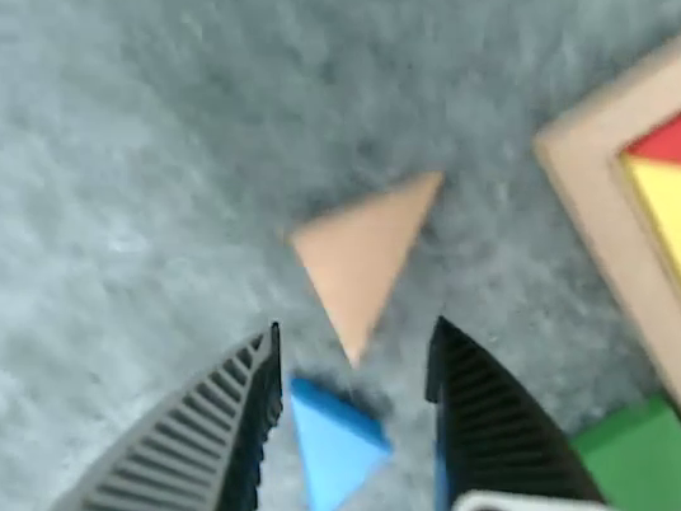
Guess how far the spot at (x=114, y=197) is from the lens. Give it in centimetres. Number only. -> 12.4
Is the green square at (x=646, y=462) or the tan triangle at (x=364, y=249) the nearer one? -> tan triangle
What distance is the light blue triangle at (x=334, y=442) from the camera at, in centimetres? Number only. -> 14.2
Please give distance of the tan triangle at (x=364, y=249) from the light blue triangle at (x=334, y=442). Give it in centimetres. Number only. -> 5.3
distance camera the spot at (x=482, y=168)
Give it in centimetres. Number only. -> 12.2
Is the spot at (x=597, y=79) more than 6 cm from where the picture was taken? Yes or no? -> yes
